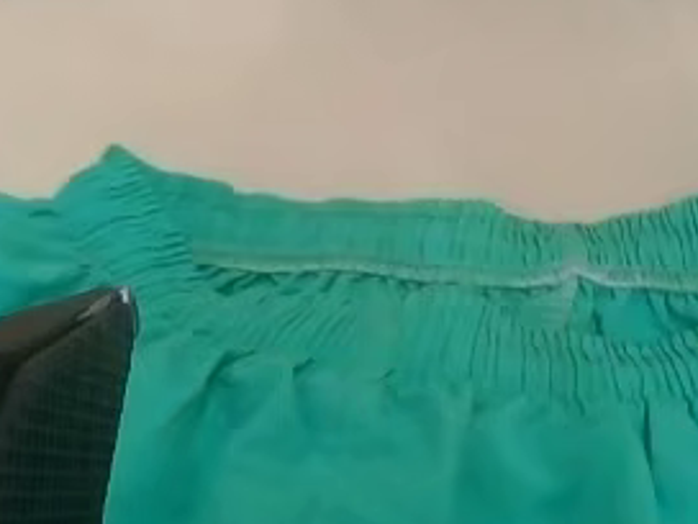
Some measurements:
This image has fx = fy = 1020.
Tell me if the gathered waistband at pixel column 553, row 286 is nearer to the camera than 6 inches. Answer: no
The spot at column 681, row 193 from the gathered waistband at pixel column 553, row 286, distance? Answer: 2.1 inches
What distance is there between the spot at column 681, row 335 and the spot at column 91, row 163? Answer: 6.7 inches
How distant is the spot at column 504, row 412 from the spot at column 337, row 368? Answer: 1.5 inches
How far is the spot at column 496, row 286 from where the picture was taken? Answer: 9.6 inches
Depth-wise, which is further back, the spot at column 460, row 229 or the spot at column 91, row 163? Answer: the spot at column 91, row 163
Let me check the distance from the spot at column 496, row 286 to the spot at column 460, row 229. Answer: 0.8 inches
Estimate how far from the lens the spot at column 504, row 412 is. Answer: 8.2 inches
